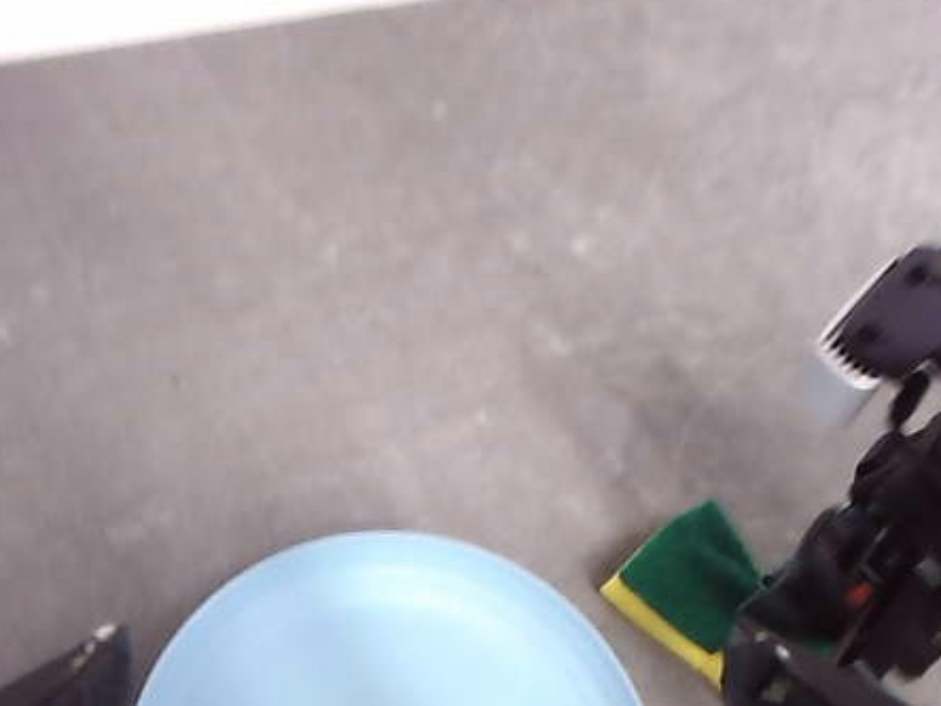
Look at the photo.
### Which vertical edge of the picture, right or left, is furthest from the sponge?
Left.

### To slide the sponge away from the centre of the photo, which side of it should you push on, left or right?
Left.

